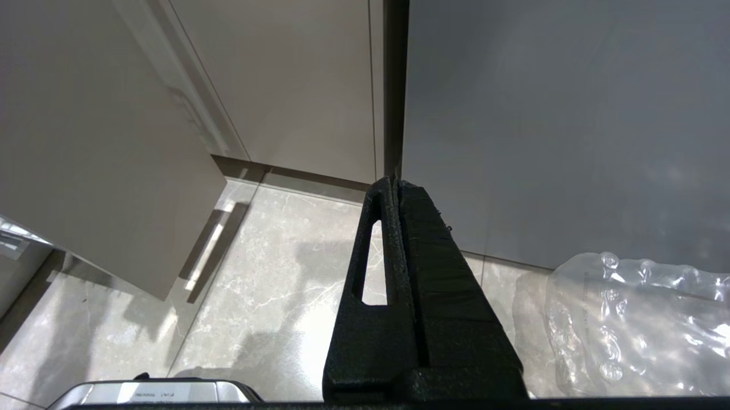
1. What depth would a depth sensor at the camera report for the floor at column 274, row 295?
Along the camera's viewing axis, the floor at column 274, row 295 is 84.4 centimeters out.
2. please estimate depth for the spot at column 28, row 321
The spot at column 28, row 321 has a depth from the camera of 84.4 centimeters.
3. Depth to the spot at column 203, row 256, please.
Along the camera's viewing axis, the spot at column 203, row 256 is 90.3 centimeters out.
